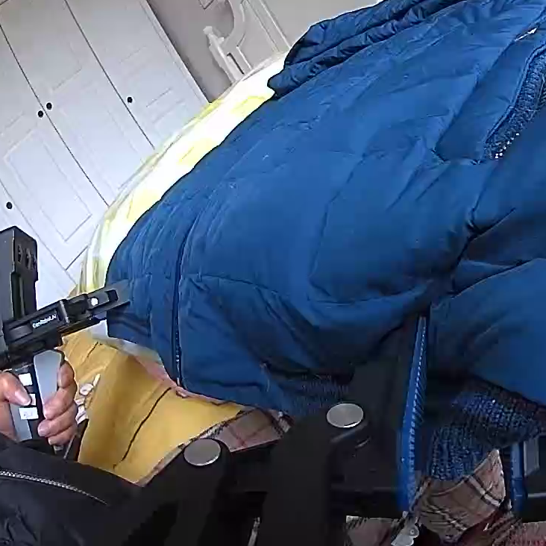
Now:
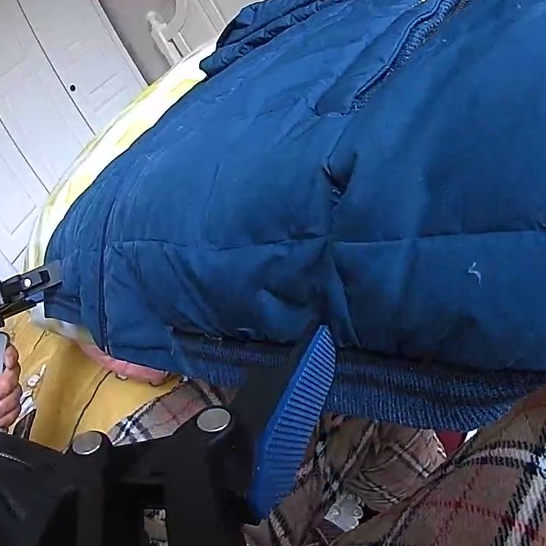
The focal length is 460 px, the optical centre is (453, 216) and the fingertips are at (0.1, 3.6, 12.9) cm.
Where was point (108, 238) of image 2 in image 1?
[184, 268]
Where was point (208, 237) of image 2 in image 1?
[321, 289]
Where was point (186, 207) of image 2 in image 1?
[290, 254]
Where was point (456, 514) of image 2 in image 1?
out of view
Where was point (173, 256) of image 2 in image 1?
[275, 303]
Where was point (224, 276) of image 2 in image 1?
[350, 332]
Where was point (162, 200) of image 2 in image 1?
[257, 241]
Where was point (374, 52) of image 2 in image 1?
[493, 89]
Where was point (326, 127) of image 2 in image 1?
[462, 177]
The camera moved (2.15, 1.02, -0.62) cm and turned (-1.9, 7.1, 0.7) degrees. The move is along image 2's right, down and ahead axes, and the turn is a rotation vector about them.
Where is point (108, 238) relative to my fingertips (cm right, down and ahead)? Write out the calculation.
In image 1: (184, 268)
Lens distortion: too large to triangulate
Depth ≈ 17.1 cm
Right of the camera ≈ -16.2 cm
Down from the camera ≈ 1.0 cm
Offset = (right, down, depth) − fingertips = (-16.2, 1.0, 17.1) − (0.1, 3.6, 12.9) = (-16.3, -2.6, 4.2) cm
Between the fingers? no
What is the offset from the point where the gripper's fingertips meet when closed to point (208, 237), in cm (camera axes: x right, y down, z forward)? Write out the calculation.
In image 1: (321, 289)
Lens distortion: too large to triangulate
Depth ≈ 12.2 cm
Right of the camera ≈ -7.3 cm
Down from the camera ≈ 0.6 cm
Offset = (right, down, depth) − fingertips = (-7.3, 0.6, 12.2) − (0.1, 3.6, 12.9) = (-7.4, -3.0, -0.7) cm
Between the fingers? no
